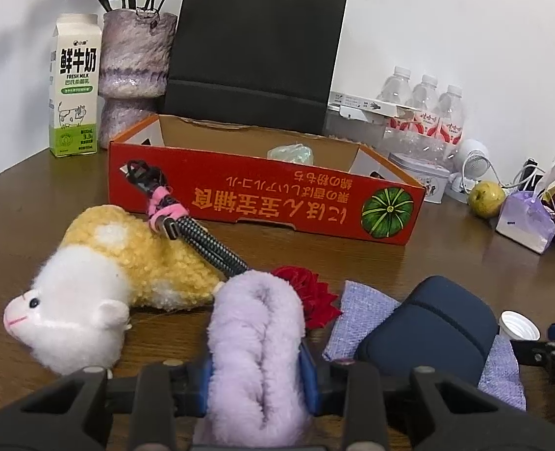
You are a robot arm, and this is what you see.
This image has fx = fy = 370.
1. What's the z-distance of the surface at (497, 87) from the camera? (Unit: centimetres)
around 66.7 centimetres
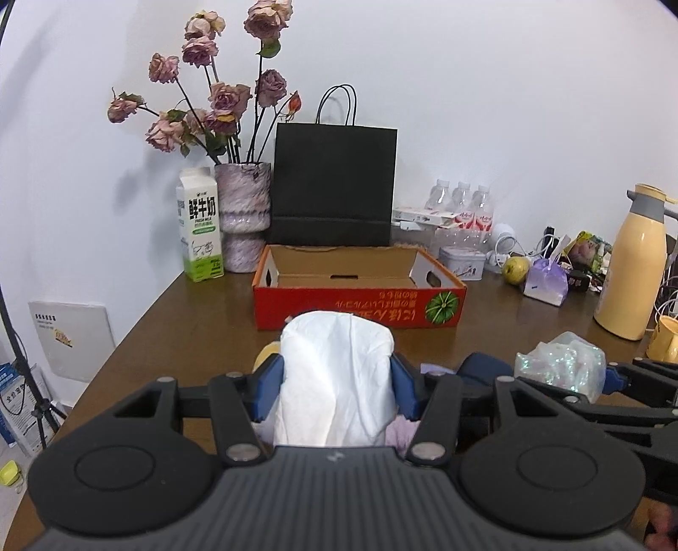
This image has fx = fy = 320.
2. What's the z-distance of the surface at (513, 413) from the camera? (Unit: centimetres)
around 7.1 centimetres
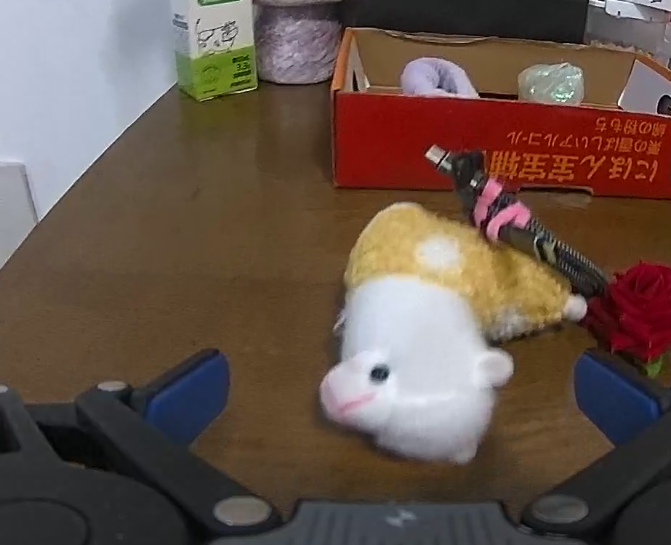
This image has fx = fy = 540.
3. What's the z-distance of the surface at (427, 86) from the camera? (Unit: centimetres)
around 37.6 centimetres
